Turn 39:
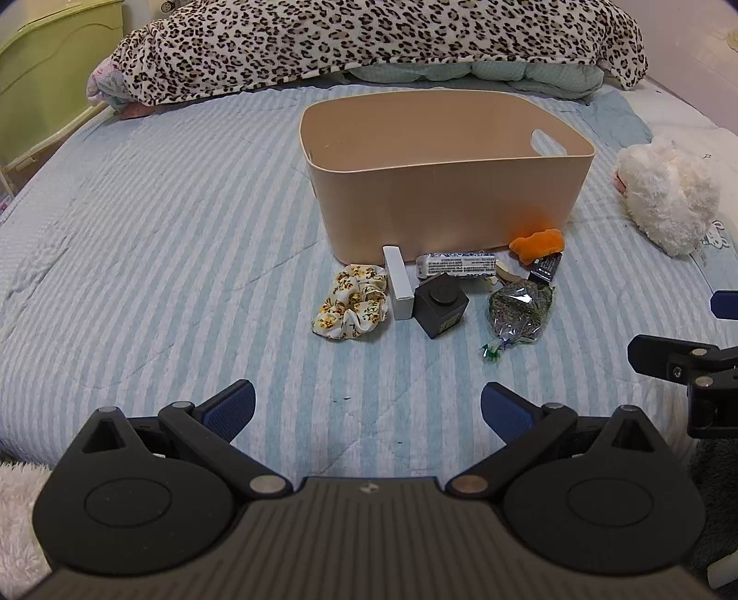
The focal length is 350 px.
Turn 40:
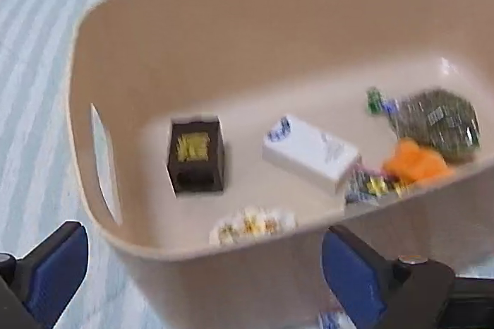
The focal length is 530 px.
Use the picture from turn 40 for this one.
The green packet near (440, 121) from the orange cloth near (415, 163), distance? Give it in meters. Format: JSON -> {"result_m": 0.044}
